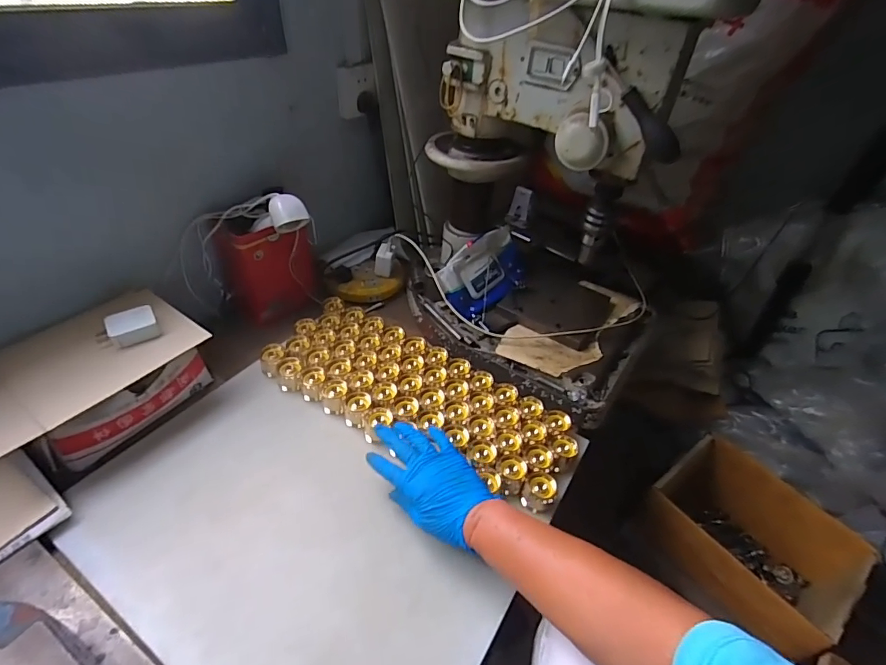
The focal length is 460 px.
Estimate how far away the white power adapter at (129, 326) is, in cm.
60.7
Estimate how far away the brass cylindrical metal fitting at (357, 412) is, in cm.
66.8
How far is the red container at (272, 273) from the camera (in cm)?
78.8
